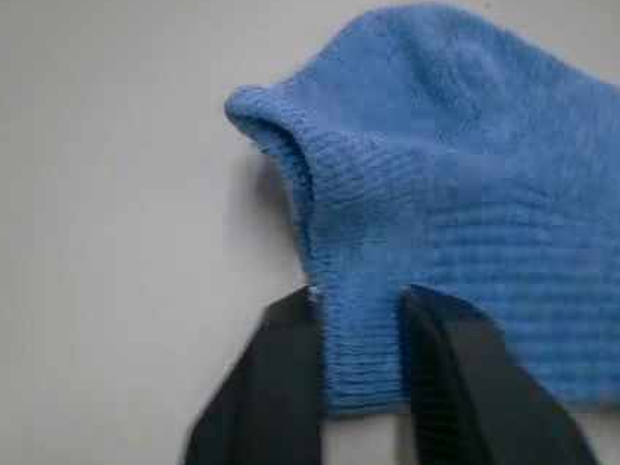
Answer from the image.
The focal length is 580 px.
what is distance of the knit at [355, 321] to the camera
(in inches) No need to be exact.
4
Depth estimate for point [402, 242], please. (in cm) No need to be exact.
11
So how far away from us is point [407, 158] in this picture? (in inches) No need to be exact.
4
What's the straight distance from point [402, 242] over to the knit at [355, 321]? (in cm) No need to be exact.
2
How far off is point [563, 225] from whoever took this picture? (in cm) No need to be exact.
11
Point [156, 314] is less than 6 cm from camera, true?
No.
